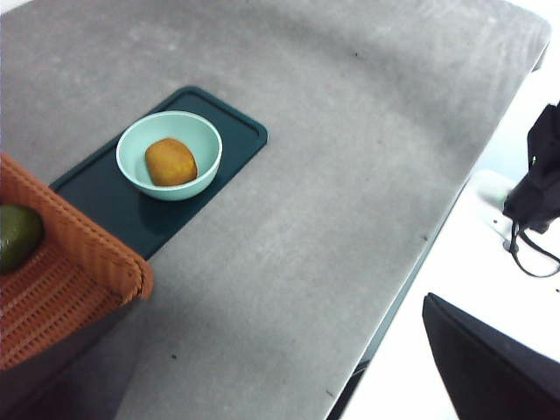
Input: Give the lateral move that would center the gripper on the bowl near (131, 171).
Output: From here, 189 millimeters left.
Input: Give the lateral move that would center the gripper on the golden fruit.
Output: From here, 138 millimeters left.
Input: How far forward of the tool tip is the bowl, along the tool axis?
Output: Estimated 365 millimeters.
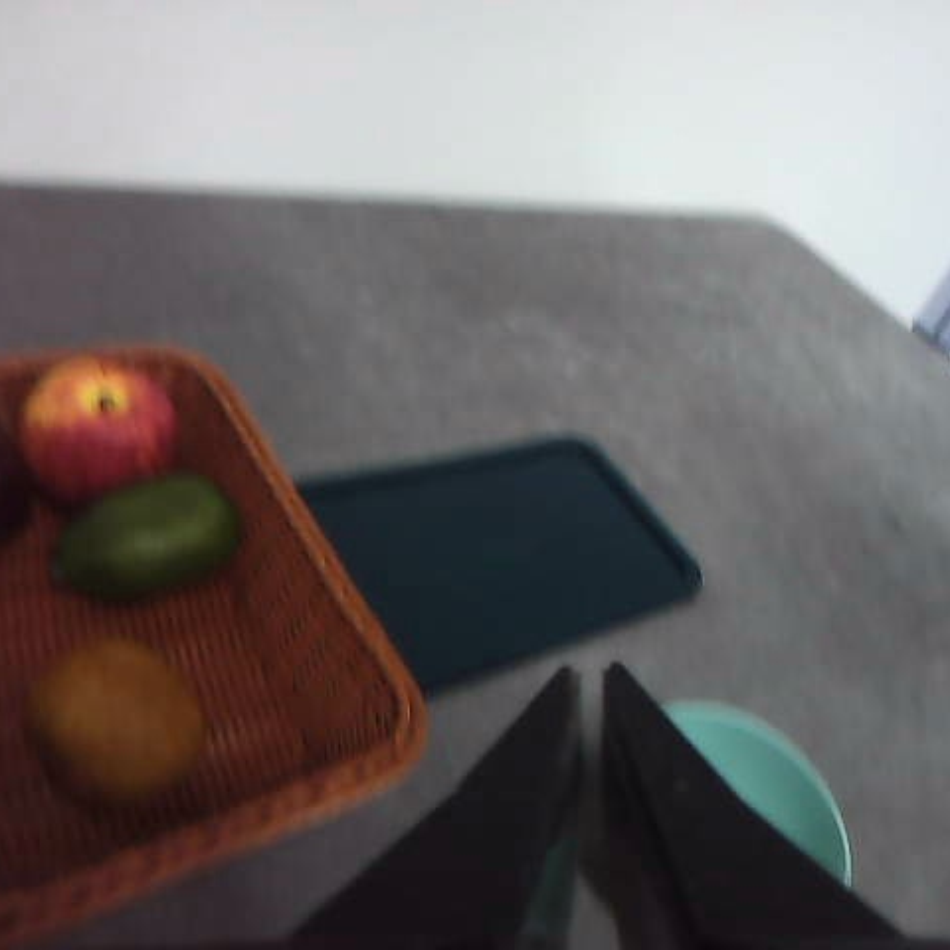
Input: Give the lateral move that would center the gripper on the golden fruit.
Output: From here, 185 millimeters left.
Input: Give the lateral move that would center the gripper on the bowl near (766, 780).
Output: From here, 90 millimeters right.
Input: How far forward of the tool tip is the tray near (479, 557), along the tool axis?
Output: Estimated 401 millimeters.
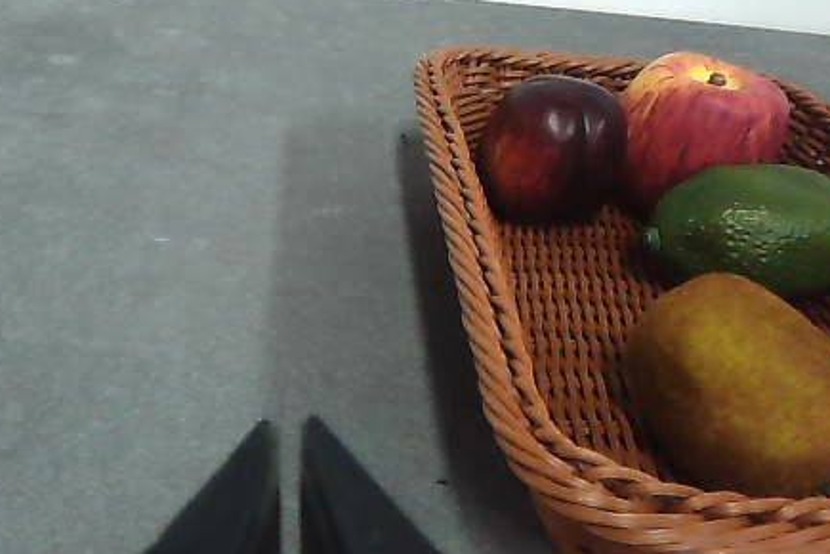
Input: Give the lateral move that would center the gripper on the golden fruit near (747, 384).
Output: From here, 129 millimeters right.
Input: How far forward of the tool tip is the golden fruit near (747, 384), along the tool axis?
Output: Estimated 113 millimeters.
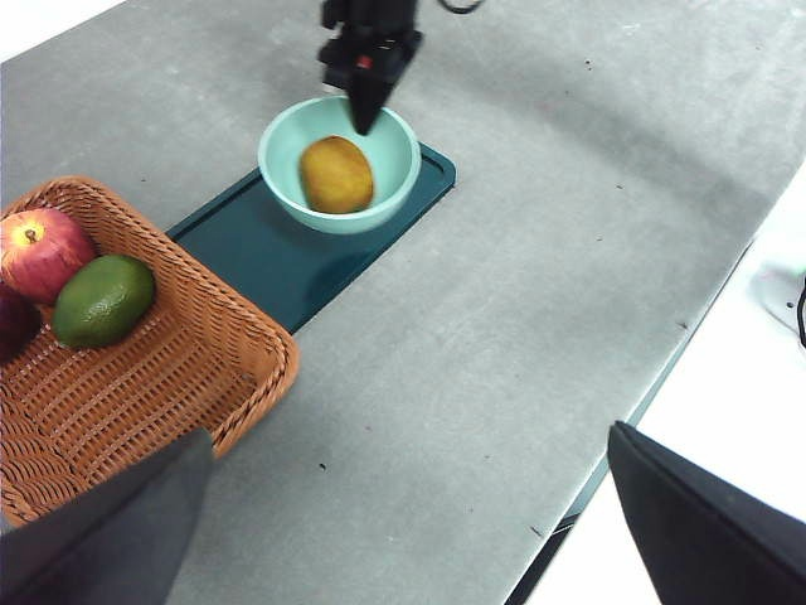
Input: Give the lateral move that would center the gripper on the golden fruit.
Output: From here, 67 millimeters left.
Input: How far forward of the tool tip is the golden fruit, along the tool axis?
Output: Estimated 401 millimeters.
